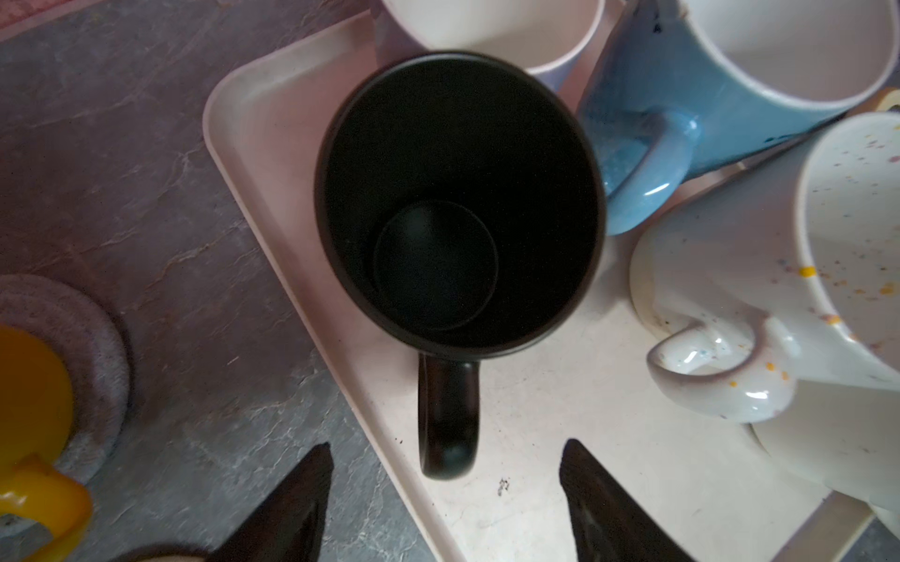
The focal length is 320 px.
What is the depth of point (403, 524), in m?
0.159
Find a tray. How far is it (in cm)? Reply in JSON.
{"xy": [576, 387], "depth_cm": 17.7}
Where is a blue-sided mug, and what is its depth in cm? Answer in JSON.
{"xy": [717, 77], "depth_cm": 9.7}
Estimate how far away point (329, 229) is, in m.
0.079
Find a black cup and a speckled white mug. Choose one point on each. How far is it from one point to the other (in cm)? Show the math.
Black cup: pixel (438, 287), depth: about 17.1 cm
Speckled white mug: pixel (767, 268), depth: about 10.5 cm
Offset across the image: about 11.1 cm
Depth offset = 17.1 - 10.5 = 6.6 cm
Distance = sqrt(offset across the image^2 + depth offset^2) = sqrt(11.1^2 + 6.6^2) = 12.9 cm
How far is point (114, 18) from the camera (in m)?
0.185
